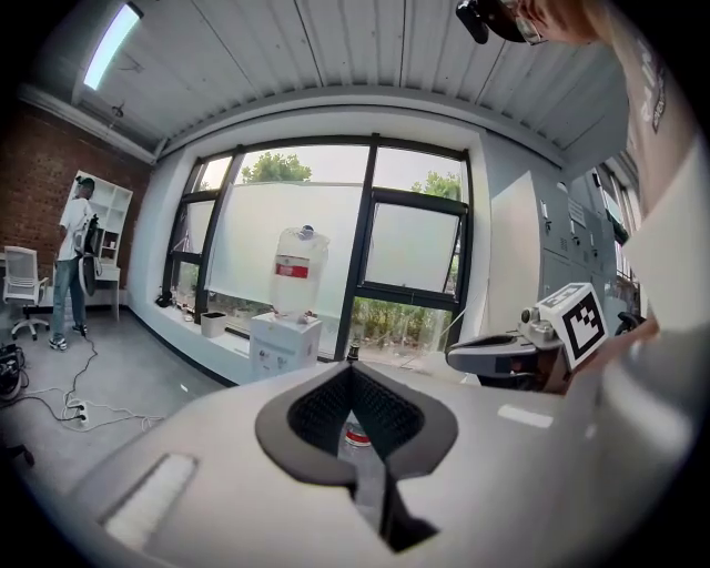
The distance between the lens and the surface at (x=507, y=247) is 31.8 inches.
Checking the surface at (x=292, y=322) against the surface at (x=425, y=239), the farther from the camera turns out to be the surface at (x=425, y=239).
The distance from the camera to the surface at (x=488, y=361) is 5.7 inches.
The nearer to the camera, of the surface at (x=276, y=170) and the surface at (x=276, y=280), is the surface at (x=276, y=280).
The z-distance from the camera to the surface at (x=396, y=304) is 56.6 inches.
